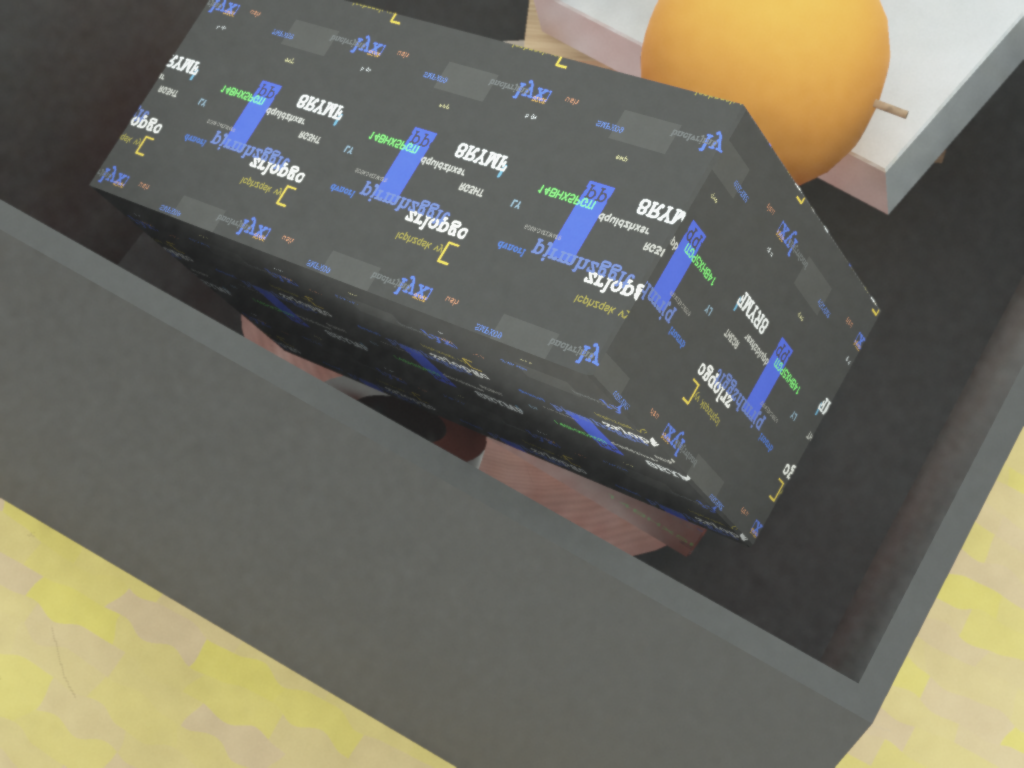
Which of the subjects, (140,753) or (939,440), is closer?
(140,753)

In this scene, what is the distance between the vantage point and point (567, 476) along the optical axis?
0.663 m

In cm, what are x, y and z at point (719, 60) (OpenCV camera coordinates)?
(5.9, -9.1, 57.6)

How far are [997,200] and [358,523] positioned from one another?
35.4 centimetres

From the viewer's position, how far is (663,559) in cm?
70.6

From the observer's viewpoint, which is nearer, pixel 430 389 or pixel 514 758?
pixel 430 389

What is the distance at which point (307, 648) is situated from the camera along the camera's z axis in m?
0.650

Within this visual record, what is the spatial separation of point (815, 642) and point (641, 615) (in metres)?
0.232

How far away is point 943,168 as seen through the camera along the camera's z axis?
30.93 inches

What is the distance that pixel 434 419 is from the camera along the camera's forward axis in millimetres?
686

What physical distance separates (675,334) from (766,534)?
0.273m

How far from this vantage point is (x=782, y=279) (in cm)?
48.0

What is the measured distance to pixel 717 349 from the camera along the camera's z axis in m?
0.468

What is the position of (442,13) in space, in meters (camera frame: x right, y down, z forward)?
(-0.027, -0.145, 0.798)

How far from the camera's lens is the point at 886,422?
73.6 cm

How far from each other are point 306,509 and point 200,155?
0.098 metres
